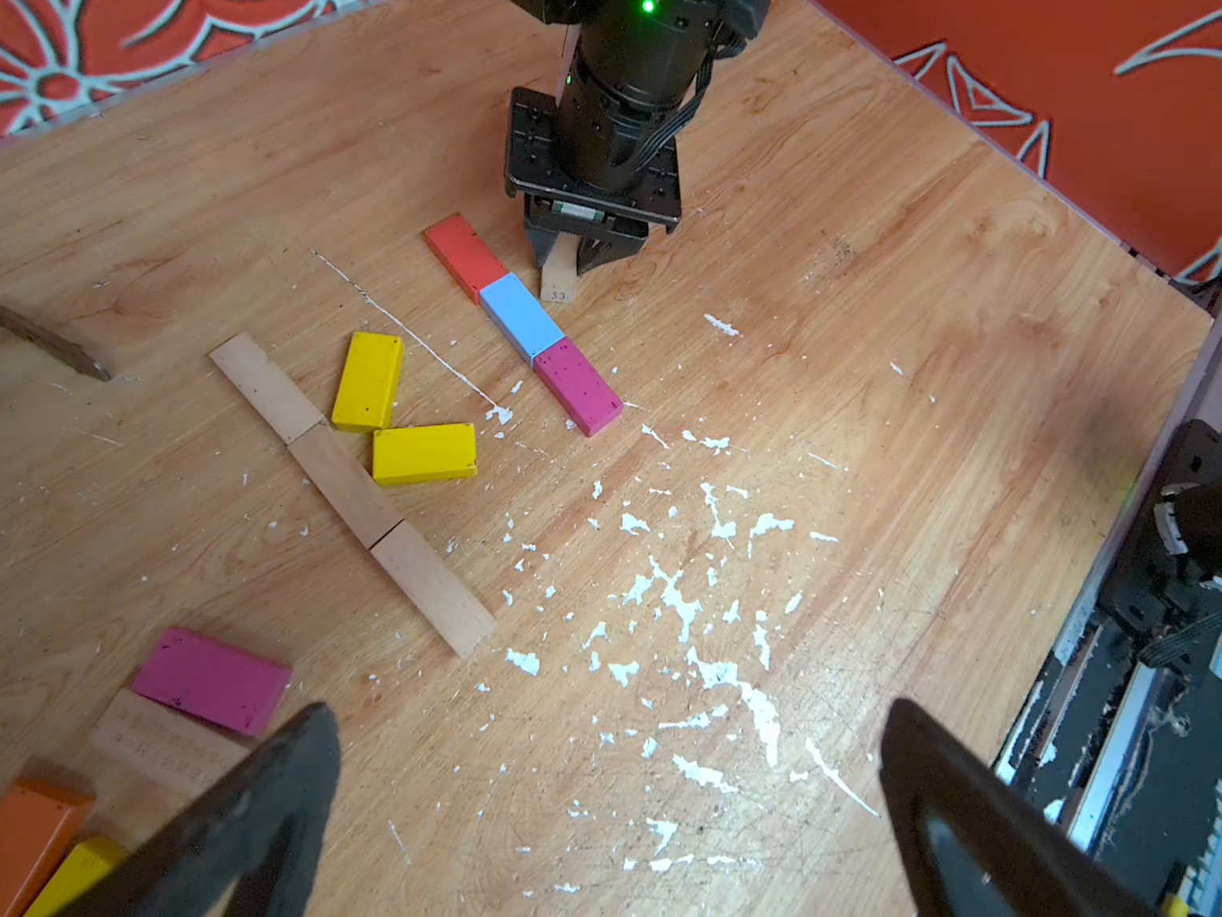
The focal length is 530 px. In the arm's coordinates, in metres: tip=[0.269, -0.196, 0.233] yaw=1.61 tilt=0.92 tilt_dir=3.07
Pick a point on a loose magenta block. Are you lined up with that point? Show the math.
Loose magenta block: at (211, 680)
Going straight down, the gripper lands at: (551, 708)
Error right in the picture ≈ -0.166 m
Error up in the picture ≈ 0.012 m
Picture right, in the arm's axes = (cos(yaw), sin(yaw)) = (cos(1.61), sin(1.61)) = (-0.039, 0.999)
Picture up, in the arm's axes = (-sin(yaw), cos(yaw)) = (-0.999, -0.039)
Move = error right × picture right + error up × picture up = -0.166 × (-0.039, 0.999) + 0.012 × (-0.999, -0.039) = (-0.006, -0.166) m
Goal = tip + move = (0.269, -0.196) + (-0.006, -0.166) = (0.263, -0.362) m
Length of the move = √((-0.006)² + (-0.166)²) = 0.166 m
Lined up (within 0.02 m)? 0.166 ≥ 0.02, so no
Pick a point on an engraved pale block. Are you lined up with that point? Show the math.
Engraved pale block: at (159, 745)
Going straight down, the gripper lands at: (551, 708)
Error right in the picture ≈ -0.182 m
Error up in the picture ≈ -0.015 m
Picture right, in the arm's axes = (cos(yaw), sin(yaw)) = (cos(1.61), sin(1.61)) = (-0.039, 0.999)
Picture up, in the arm's axes = (-sin(yaw), cos(yaw)) = (-0.999, -0.039)
Move = error right × picture right + error up × picture up = -0.182 × (-0.039, 0.999) + (-0.015) × (-0.999, -0.039) = (0.022, -0.181) m
Goal = tip + move = (0.269, -0.196) + (0.022, -0.181) = (0.291, -0.377) m
Length of the move = √(0.022² + (-0.181)²) = 0.182 m
Lined up (within 0.02 m)? 0.182 ≥ 0.02, so no
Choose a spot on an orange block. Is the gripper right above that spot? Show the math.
Orange block: at (17, 842)
Going straight down, the gripper lands at: (551, 708)
Error right in the picture ≈ -0.226 m
Error up in the picture ≈ -0.048 m
Picture right, in the arm's axes = (cos(yaw), sin(yaw)) = (cos(1.61), sin(1.61)) = (-0.039, 0.999)
Picture up, in the arm's axes = (-sin(yaw), cos(yaw)) = (-0.999, -0.039)
Move = error right × picture right + error up × picture up = -0.226 × (-0.039, 0.999) + (-0.048) × (-0.999, -0.039) = (0.057, -0.224) m
Goal = tip + move = (0.269, -0.196) + (0.057, -0.224) = (0.326, -0.420) m
Length of the move = √(0.057² + (-0.224)²) = 0.231 m
Lined up (within 0.02 m)? 0.231 ≥ 0.02, so no
